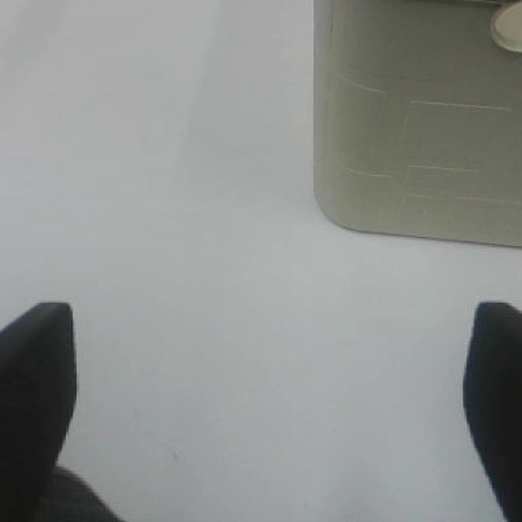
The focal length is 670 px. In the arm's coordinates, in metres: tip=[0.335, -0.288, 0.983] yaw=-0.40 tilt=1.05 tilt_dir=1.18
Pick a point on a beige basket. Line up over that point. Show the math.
Beige basket: at (472, 159)
Where the gripper would land: below the picture
Error right in the picture ≈ 0.105 m
Error up in the picture ≈ 0.168 m
Picture right, in the arm's axes = (cos(yaw), sin(yaw)) = (cos(-0.40), sin(-0.40)) = (0.921, -0.389)
Picture up, in the arm's axes = (-sin(yaw), cos(yaw)) = (0.389, 0.921)
Move = error right * picture right + error up * picture up = 0.105 * (0.921, -0.389) + 0.168 * (0.389, 0.921) = (0.162, 0.114) m
Goal = tip + move = (0.335, -0.288) + (0.162, 0.114) = (0.497, -0.174) m
Distance to move = sqrt(0.162^2 + 0.114^2) = 0.198 m
Lined up to begin with (within 0.02 m)? 0.198 >= 0.02, so no
